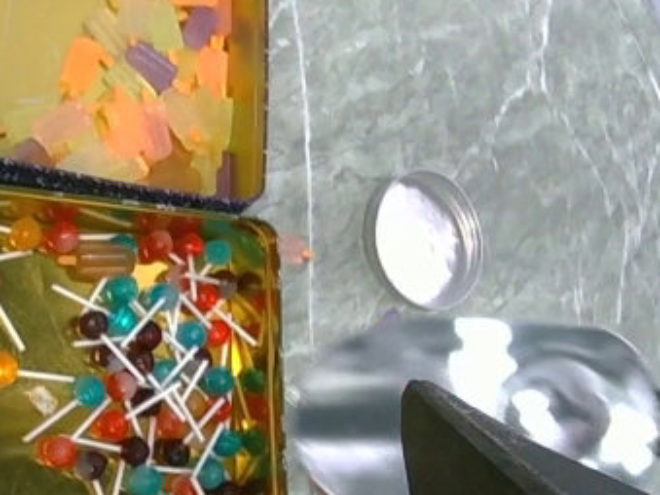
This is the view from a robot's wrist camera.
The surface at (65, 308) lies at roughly 33.7 cm from the camera.
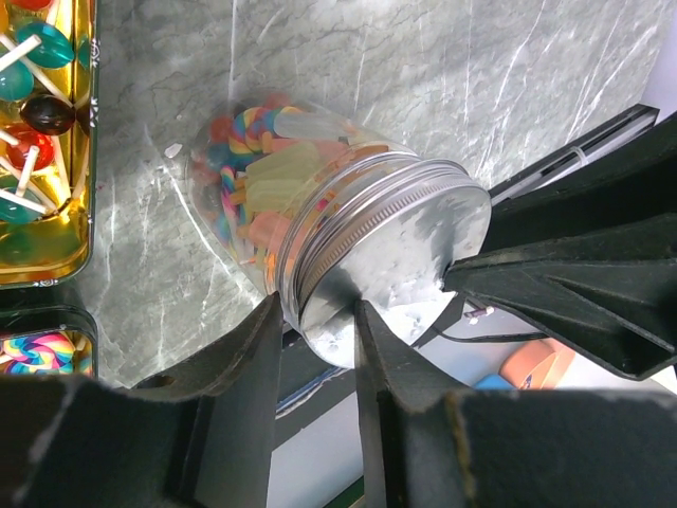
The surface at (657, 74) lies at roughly 46.7 cm from the camera.
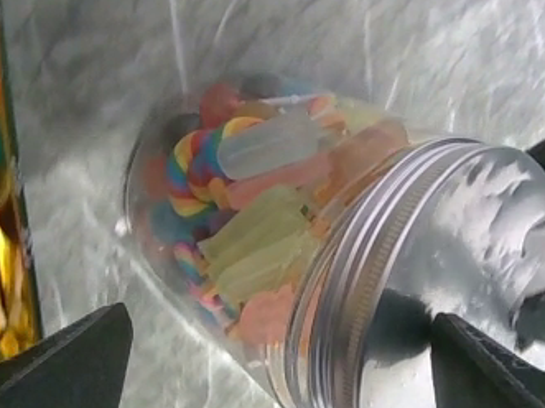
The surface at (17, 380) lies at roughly 9.6 cm from the camera.
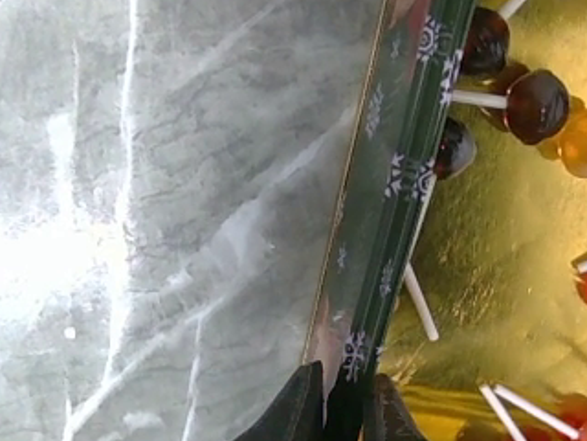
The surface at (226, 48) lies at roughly 15.8 cm from the camera.
